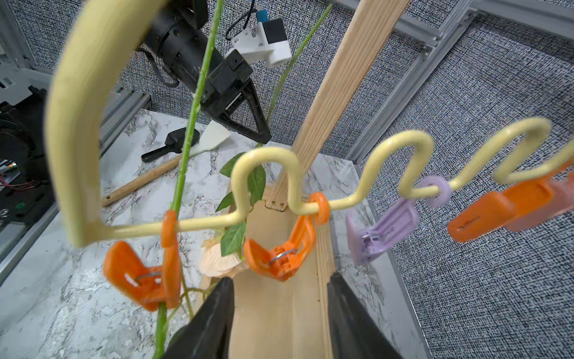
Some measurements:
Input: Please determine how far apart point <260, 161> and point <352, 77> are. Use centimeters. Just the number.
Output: 26.1
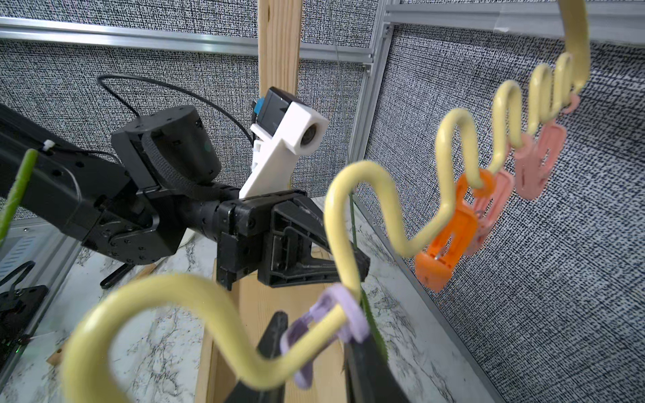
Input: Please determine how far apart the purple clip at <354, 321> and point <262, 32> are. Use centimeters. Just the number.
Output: 28.2
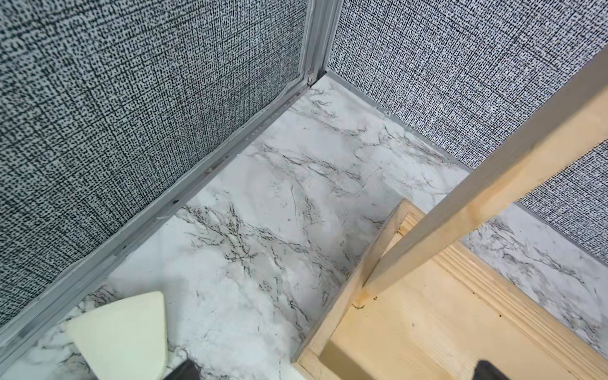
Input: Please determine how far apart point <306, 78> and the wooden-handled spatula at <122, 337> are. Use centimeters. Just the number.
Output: 48.2
